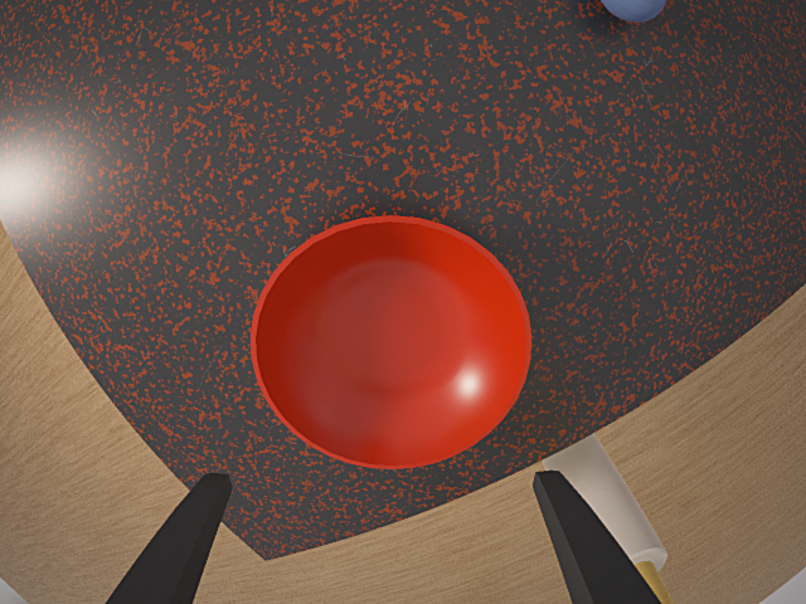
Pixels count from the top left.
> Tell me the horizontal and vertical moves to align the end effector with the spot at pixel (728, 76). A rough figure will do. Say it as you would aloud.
Right twenty-four centimetres / up eighteen centimetres
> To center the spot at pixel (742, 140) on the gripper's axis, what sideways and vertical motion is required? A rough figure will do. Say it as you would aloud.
Right twenty-six centimetres / up thirteen centimetres
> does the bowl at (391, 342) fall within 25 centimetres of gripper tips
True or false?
True
